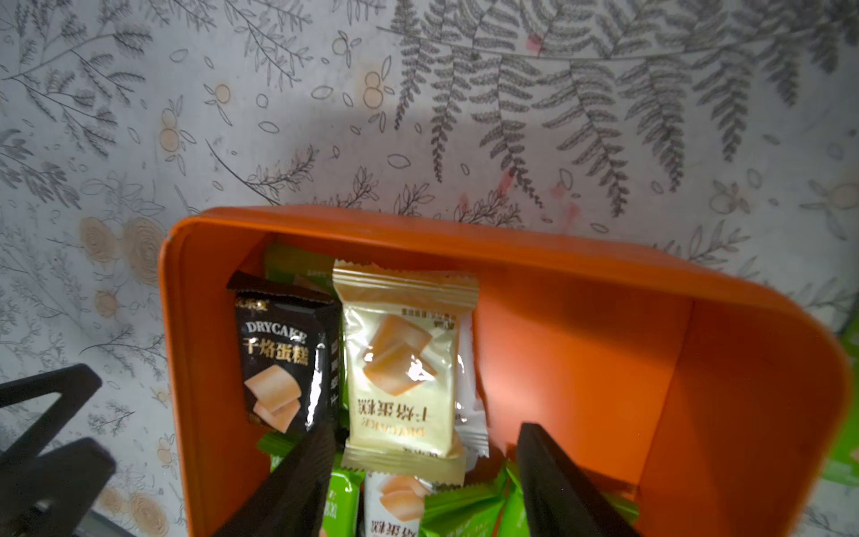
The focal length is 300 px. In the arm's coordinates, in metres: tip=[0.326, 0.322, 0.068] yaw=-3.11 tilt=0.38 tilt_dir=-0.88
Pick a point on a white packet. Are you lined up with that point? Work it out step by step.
White packet: pixel (395, 495)
Spot straight below the gripper: (440, 399)
Gap right in the picture ≈ -0.024 m
Gap up in the picture ≈ -0.057 m
Picture right, in the arm's axes = (cos(yaw), sin(yaw)) = (cos(-3.11), sin(-3.11)) = (-1.000, -0.032)
Picture up, in the arm's axes = (-sin(yaw), cos(yaw)) = (0.032, -1.000)
Move = gap right × picture right + gap up × picture up = -0.024 × (-1.000, -0.032) + (-0.057) × (0.032, -1.000) = (0.022, 0.058) m
New position = tip + move = (0.326, 0.322) + (0.022, 0.058) = (0.348, 0.380) m
Distance to move = √(0.022² + 0.058²) = 0.062 m
Lined up (within 0.02 m)? 0.062 ≥ 0.02, so no
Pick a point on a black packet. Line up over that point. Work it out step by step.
Black packet: pixel (287, 317)
Spot straight below the gripper: (440, 399)
Gap right in the picture ≈ -0.062 m
Gap up in the picture ≈ 0.027 m
Picture right, in the arm's axes = (cos(yaw), sin(yaw)) = (cos(-3.11), sin(-3.11)) = (-1.000, -0.032)
Picture up, in the arm's axes = (-sin(yaw), cos(yaw)) = (0.032, -1.000)
Move = gap right × picture right + gap up × picture up = -0.062 × (-1.000, -0.032) + 0.027 × (0.032, -1.000) = (0.063, -0.025) m
New position = tip + move = (0.326, 0.322) + (0.063, -0.025) = (0.389, 0.297) m
Distance to move = √(0.063² + (-0.025)²) = 0.068 m
Lined up to begin with (within 0.02 m)? 0.068 ≥ 0.02, so no
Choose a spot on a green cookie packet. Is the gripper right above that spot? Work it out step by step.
Green cookie packet: pixel (461, 511)
Spot straight below the gripper: (440, 399)
Gap right in the picture ≈ 0.009 m
Gap up in the picture ≈ -0.047 m
Picture right, in the arm's axes = (cos(yaw), sin(yaw)) = (cos(-3.11), sin(-3.11)) = (-1.000, -0.032)
Picture up, in the arm's axes = (-sin(yaw), cos(yaw)) = (0.032, -1.000)
Move = gap right × picture right + gap up × picture up = 0.009 × (-1.000, -0.032) + (-0.047) × (0.032, -1.000) = (-0.011, 0.047) m
New position = tip + move = (0.326, 0.322) + (-0.011, 0.047) = (0.315, 0.369) m
Distance to move = √((-0.011)² + 0.047²) = 0.048 m
Lined up (within 0.02 m)? 0.048 ≥ 0.02, so no
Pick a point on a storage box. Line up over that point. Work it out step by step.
Storage box: pixel (672, 370)
Spot straight below the gripper: (440, 399)
Gap right in the picture ≈ 0.088 m
Gap up in the picture ≈ 0.010 m
Picture right, in the arm's axes = (cos(yaw), sin(yaw)) = (cos(-3.11), sin(-3.11)) = (-1.000, -0.032)
Picture up, in the arm's axes = (-sin(yaw), cos(yaw)) = (0.032, -1.000)
Move = gap right × picture right + gap up × picture up = 0.088 × (-1.000, -0.032) + 0.010 × (0.032, -1.000) = (-0.088, -0.013) m
New position = tip + move = (0.326, 0.322) + (-0.088, -0.013) = (0.238, 0.309) m
Distance to move = √((-0.088)² + (-0.013)²) = 0.089 m
Lined up to begin with (within 0.02 m)? 0.089 ≥ 0.02, so no
